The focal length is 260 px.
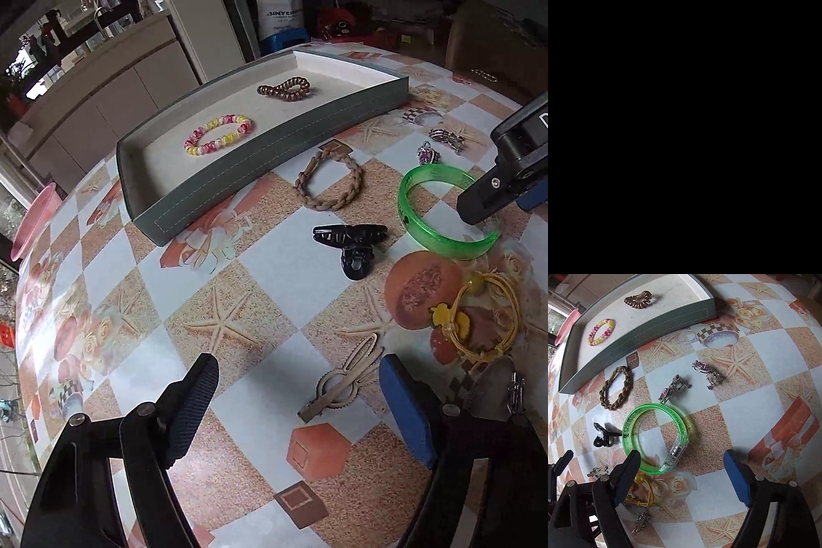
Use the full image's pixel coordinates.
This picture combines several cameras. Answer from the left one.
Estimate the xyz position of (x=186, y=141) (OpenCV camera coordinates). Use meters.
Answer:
(-0.096, -0.141, 0.242)

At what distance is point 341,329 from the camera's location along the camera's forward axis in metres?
0.129

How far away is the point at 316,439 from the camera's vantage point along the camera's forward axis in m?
0.107

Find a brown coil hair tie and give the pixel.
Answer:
(284, 89)

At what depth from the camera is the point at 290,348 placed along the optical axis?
0.432 feet

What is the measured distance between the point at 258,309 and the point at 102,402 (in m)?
0.143

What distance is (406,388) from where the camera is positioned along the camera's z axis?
0.253ft

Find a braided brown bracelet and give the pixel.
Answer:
(331,183)

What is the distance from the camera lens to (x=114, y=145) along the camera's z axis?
3.988 feet

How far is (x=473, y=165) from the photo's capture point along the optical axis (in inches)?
6.13

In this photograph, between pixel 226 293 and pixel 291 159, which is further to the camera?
pixel 291 159

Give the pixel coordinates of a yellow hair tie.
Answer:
(480, 320)

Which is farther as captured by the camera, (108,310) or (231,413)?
(108,310)

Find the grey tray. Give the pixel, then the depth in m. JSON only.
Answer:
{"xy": [261, 155], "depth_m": 0.184}

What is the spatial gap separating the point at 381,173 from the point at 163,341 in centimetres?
19.3

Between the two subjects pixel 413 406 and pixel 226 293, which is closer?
pixel 413 406

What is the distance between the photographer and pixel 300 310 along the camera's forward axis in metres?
0.140

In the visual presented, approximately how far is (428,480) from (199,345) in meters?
0.147

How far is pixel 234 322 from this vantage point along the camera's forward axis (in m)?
0.147

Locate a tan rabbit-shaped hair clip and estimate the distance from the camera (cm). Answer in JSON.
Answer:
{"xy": [343, 381], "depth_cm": 11.6}

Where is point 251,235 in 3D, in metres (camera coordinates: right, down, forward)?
(-0.015, -0.026, 0.173)

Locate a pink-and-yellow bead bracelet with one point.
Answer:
(219, 134)

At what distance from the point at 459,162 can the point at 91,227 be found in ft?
1.248
